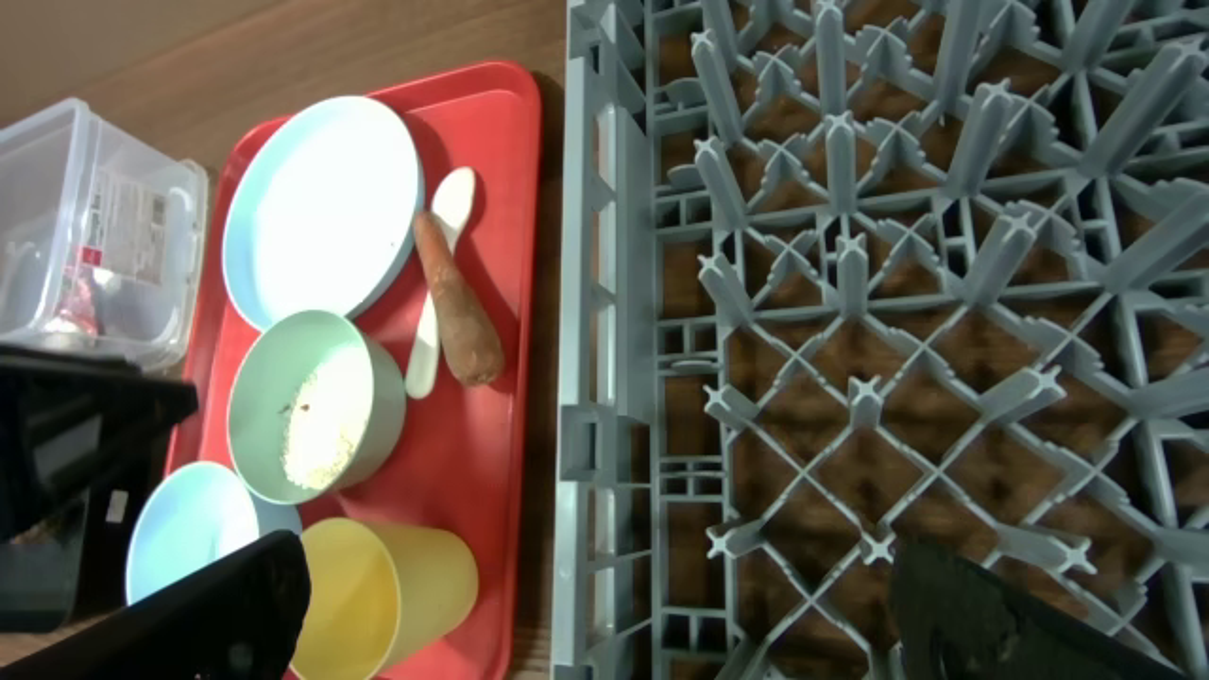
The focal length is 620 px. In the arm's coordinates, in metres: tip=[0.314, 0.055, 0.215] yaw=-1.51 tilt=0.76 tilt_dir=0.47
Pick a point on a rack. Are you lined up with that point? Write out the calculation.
Rack: pixel (852, 284)
Where the gripper would land if lowered vertically: (756, 521)
Error right in the image ≈ 0.049 m
Error up in the image ≈ 0.097 m
Image right, in the arm's axes = (cos(yaw), sin(yaw)) = (cos(-1.51), sin(-1.51)) = (0.061, -0.998)
Image up, in the arm's axes = (-sin(yaw), cos(yaw)) = (0.998, 0.061)
Move = error right · image right + error up · image up = 0.049 · (0.061, -0.998) + 0.097 · (0.998, 0.061) = (0.100, -0.043) m
Target = tip + move = (0.314, 0.055) + (0.100, -0.043) = (0.414, 0.012) m
Length of the move = √(0.100² + (-0.043)²) = 0.109 m
Lined up (within 0.02 m)? 0.109 ≥ 0.02, so no
